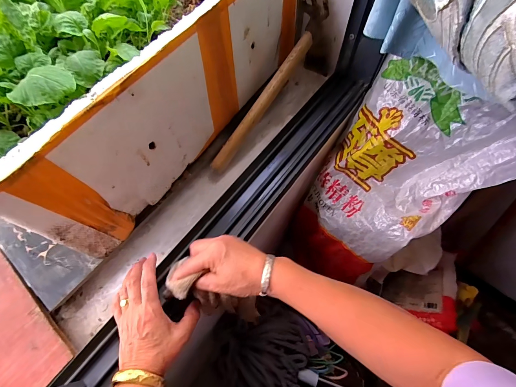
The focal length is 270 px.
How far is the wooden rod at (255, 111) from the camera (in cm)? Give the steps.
Edges: (311, 35), (214, 171)
Actual size ≈ 32.5 cm
Size in the image = sqrt((311 - 214)^2 + (171 - 35)^2) = 167 px
Depth = focal length * actual size / size in the image = 270 * 32.5 / 167 = 52.5 cm
